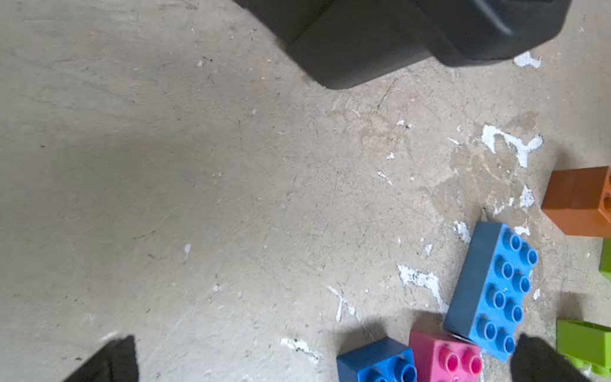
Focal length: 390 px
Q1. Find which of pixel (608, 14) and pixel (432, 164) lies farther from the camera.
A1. pixel (608, 14)

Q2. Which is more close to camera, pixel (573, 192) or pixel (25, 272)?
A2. pixel (25, 272)

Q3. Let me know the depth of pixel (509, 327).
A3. 223 millimeters

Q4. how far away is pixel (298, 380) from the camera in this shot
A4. 192 millimeters

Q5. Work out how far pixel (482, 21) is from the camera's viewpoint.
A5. 97 millimeters

